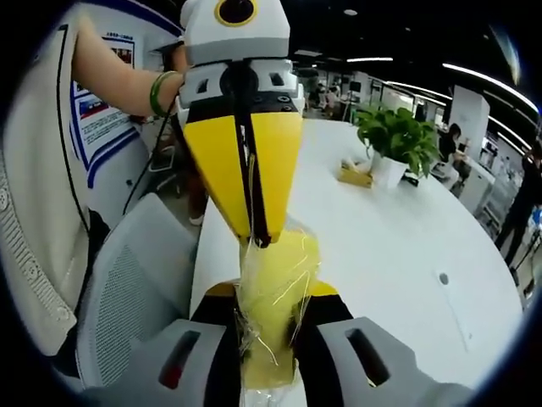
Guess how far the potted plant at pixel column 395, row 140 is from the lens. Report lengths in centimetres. Around 43.4 centimeters
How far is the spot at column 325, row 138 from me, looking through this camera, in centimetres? Around 108.3 centimeters
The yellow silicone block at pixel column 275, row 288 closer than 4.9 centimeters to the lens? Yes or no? No
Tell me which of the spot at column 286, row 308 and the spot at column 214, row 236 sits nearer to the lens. The spot at column 286, row 308
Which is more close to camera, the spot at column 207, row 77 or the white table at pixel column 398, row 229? The spot at column 207, row 77
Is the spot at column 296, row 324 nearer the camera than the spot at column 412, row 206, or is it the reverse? The spot at column 296, row 324
